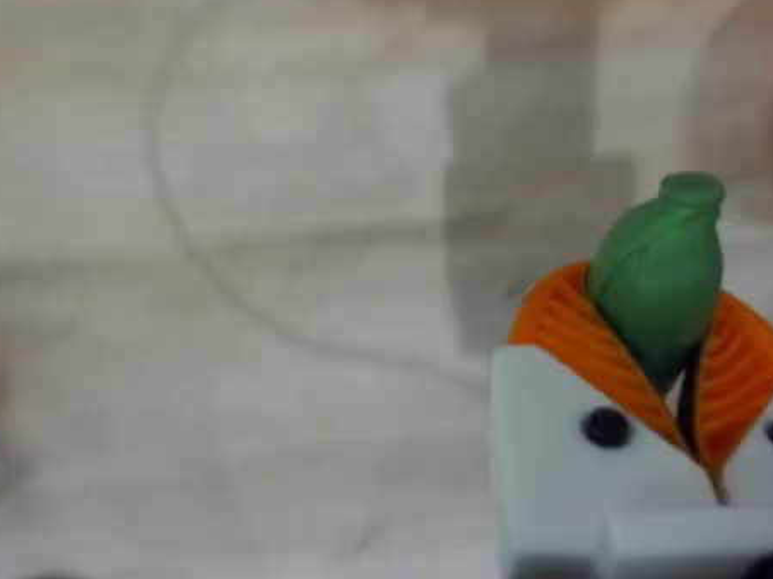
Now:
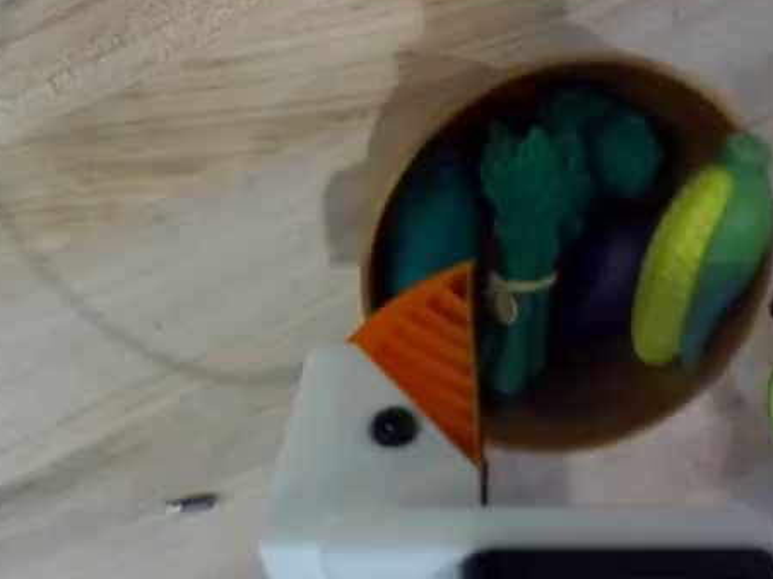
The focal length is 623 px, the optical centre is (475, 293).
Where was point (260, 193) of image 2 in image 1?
[706, 82]
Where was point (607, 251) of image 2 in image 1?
out of view
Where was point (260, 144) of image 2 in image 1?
[722, 45]
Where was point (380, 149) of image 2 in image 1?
out of view
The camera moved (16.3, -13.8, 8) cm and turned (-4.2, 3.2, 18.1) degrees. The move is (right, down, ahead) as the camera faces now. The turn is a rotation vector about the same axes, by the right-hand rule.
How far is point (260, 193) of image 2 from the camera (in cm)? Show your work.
In image 1: (706, 82)
Lens distortion: small
With the camera's turn undone = (706, 82) rotated by (4.2, -3.2, -18.1) degrees = (590, -23)
Shift in x = 590 - 260 = 330 px
Pixels from centre = 590 - 475 = 115 px
Depth = (focal length * move right - pixels from centre * move ahead) / shift = (623 * 16.3 - 115 * 8) / 330 = (10154.9 - 920) / 330 = 9234.9 / 330 = 28.0 cm
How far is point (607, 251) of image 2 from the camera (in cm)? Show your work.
In image 1: out of view, so can't triangulate
Estimated depth: about 24.0 cm
